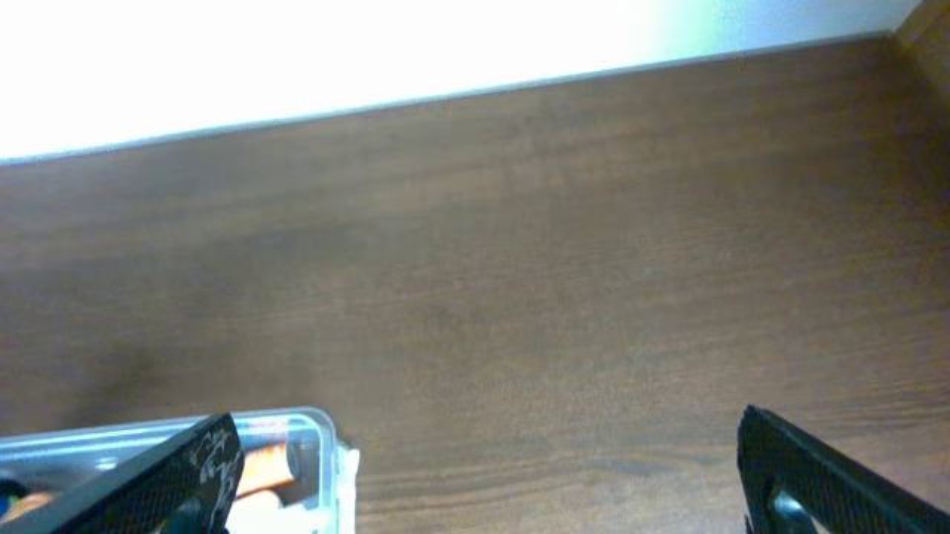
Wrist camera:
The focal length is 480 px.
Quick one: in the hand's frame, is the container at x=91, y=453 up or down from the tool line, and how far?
187 millimetres down.

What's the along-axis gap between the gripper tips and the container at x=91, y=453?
176 millimetres.

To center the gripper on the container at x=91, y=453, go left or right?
Left.

